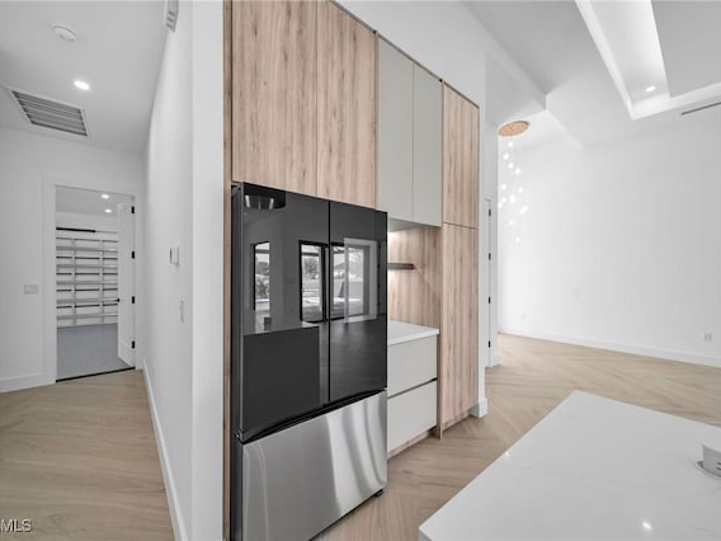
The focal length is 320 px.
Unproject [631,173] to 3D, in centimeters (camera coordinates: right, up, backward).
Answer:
(424, 152, -516)

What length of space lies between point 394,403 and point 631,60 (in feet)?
15.4

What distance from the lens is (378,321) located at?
5.98 feet

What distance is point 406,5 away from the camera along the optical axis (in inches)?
88.4

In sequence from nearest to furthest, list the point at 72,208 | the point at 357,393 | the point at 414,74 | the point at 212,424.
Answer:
the point at 212,424
the point at 357,393
the point at 414,74
the point at 72,208

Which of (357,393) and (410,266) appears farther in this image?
(410,266)

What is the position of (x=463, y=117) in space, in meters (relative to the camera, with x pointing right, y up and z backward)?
(0.88, 1.32, -2.79)

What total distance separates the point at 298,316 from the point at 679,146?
6190mm

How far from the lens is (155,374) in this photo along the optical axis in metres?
2.69

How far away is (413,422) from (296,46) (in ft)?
7.96

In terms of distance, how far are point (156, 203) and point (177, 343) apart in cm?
165

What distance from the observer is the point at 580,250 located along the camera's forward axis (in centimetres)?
570

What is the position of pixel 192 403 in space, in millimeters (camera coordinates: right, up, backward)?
(-694, -546, -1291)

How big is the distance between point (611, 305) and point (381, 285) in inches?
209

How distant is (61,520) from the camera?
5.49 ft

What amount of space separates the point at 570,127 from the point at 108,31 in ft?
18.4

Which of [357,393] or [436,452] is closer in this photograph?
[357,393]

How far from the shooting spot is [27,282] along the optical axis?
11.5ft

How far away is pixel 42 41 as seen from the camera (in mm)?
2232

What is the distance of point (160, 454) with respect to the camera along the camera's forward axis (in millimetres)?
2214

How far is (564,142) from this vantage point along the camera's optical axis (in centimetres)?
588

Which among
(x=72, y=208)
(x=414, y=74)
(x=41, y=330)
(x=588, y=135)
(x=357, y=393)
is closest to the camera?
(x=357, y=393)

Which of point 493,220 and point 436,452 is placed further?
point 493,220
